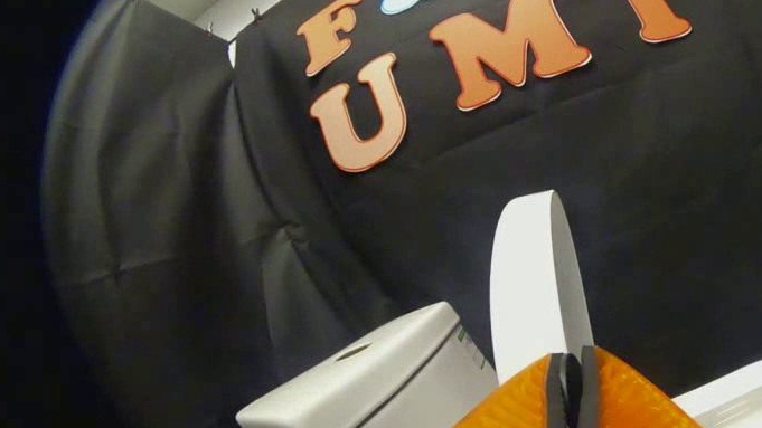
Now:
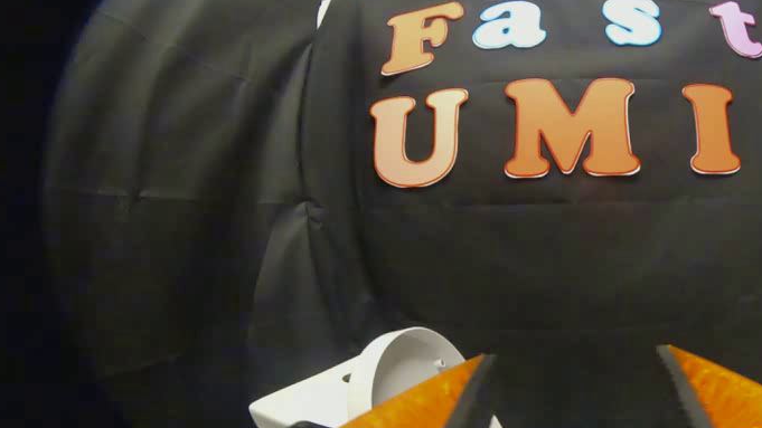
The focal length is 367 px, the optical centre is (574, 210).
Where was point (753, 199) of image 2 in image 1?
[719, 52]
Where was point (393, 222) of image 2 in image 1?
[373, 209]
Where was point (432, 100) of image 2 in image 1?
[363, 75]
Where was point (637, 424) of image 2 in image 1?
[714, 327]
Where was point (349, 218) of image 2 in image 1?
[332, 222]
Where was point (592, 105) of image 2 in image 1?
[519, 17]
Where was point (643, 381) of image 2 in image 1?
[700, 278]
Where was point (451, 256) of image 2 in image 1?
[444, 215]
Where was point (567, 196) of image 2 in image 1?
[531, 106]
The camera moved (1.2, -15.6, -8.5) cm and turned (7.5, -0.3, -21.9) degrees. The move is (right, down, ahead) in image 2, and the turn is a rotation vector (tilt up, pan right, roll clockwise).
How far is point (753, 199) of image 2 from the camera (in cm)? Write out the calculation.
In image 1: (719, 52)
Lens distortion: too large to triangulate
Estimated depth: about 109.1 cm
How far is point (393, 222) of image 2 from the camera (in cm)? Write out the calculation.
In image 1: (373, 209)
Lens distortion: too large to triangulate
Estimated depth: about 107.8 cm
